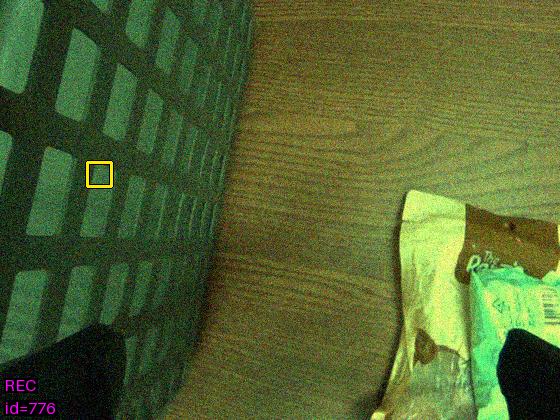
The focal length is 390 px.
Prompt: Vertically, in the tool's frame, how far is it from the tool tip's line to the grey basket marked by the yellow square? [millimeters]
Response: Estimate: 23 millimeters up.

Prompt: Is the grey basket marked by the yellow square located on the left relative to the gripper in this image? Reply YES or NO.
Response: YES

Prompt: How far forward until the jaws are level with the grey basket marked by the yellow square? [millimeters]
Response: Close to 58 millimeters.

